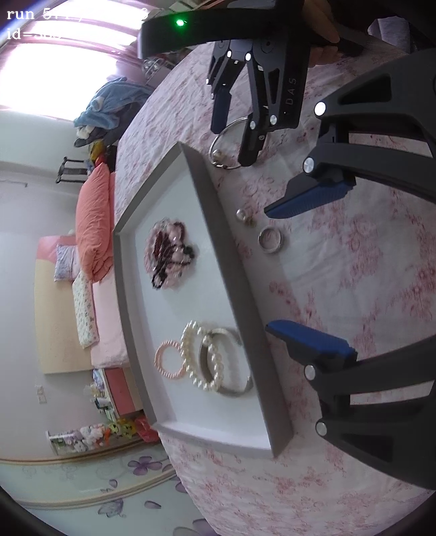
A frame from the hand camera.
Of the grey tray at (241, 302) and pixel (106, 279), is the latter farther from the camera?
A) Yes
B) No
A)
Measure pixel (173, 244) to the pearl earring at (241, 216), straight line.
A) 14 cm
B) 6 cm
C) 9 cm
C)
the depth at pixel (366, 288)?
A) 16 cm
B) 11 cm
B)
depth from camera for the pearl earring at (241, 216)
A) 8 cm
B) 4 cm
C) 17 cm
C)
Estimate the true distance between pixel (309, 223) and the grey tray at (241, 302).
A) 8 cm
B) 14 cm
A)
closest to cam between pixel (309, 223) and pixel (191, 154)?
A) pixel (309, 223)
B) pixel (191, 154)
A)
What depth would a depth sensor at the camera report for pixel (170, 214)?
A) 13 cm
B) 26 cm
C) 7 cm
B)
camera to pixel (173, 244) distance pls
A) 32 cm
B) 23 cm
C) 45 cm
B)
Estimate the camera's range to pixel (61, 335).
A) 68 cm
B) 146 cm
B)
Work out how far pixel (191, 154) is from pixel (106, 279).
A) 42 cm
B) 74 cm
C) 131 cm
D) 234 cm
C)
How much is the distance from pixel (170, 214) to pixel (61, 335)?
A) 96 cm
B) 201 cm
B)
